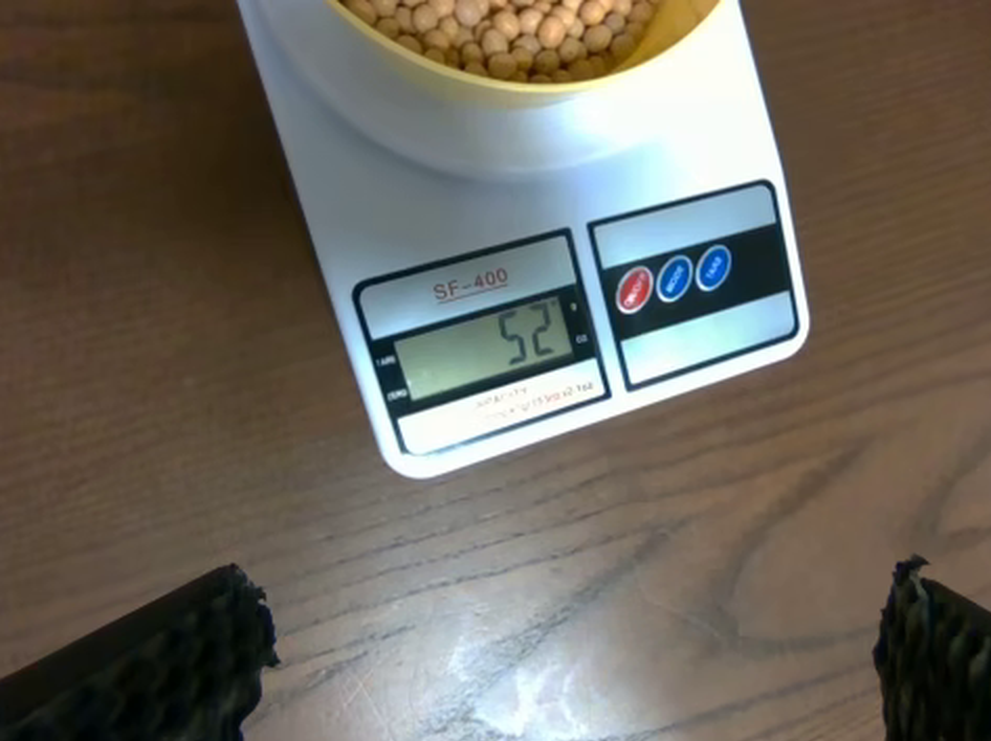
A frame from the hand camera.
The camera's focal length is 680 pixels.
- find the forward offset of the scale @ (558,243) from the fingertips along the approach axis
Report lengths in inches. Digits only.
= 5.3
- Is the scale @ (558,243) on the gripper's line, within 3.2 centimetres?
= Yes
